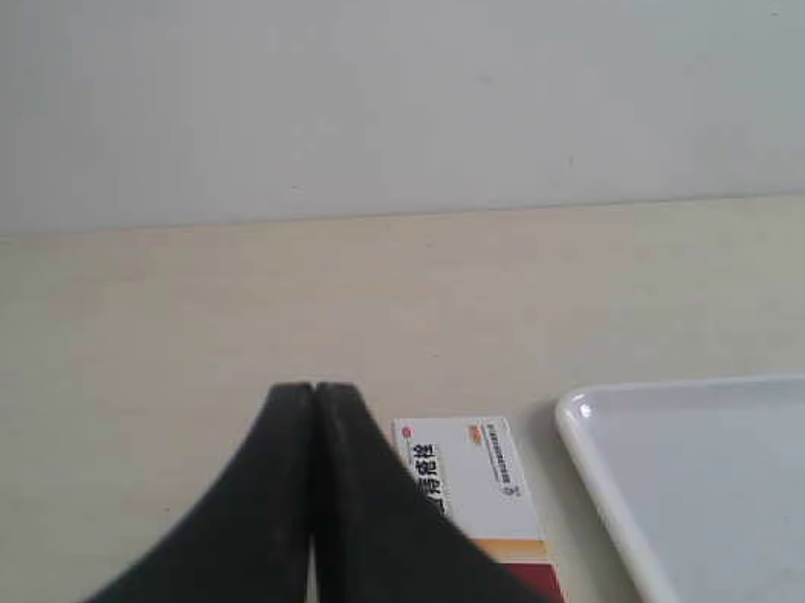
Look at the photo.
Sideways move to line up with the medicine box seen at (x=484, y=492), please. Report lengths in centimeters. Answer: 8.5 cm right
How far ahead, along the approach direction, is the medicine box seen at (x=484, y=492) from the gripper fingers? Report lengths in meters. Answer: approximately 0.213 m
